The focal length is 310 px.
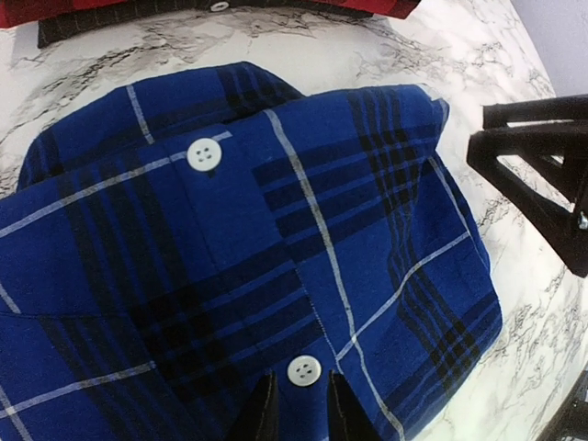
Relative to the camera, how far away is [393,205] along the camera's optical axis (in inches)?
5.56

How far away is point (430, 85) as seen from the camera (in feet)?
0.75

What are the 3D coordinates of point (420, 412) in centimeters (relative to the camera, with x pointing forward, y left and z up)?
(13.6, -6.4, -9.9)

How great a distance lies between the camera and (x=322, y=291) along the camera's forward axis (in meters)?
0.12

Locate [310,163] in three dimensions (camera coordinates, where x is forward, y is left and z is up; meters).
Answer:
(0.119, -0.004, 0.025)

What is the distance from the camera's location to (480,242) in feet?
0.56

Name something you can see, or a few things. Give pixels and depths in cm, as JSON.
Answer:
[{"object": "navy cloth", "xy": [276, 230], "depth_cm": 11.0}, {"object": "white button", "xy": [303, 370], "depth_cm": 10.6}]

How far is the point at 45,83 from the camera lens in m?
0.12

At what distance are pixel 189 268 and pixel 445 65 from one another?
11.01 inches

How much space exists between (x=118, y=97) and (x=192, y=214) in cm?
7.0

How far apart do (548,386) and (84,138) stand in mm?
506

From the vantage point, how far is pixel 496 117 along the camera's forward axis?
0.15 meters

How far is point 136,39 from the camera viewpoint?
0.468 ft

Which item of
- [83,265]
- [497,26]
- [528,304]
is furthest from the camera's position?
[497,26]

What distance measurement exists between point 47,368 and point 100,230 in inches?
2.16

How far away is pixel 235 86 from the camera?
0.463 ft

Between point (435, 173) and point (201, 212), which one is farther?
point (435, 173)

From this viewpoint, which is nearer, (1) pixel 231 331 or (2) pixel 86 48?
(1) pixel 231 331
